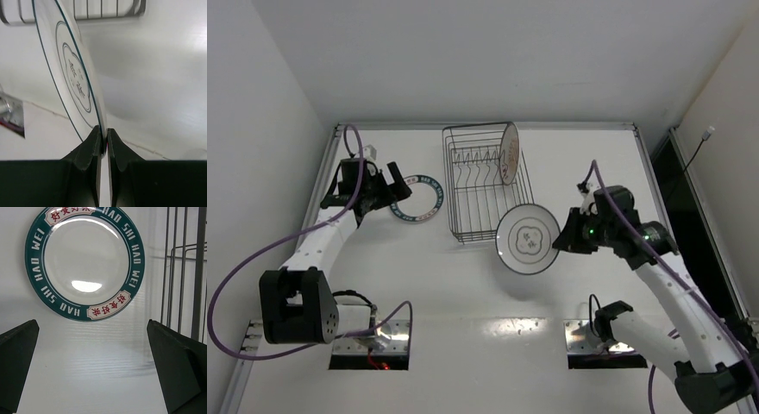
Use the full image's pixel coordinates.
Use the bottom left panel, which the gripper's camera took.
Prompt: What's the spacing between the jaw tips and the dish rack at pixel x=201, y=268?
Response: Roughly 154 mm.

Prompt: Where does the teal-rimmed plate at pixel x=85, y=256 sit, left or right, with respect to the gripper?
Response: Left.

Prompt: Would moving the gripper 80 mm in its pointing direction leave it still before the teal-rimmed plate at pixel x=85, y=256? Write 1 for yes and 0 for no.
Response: 1

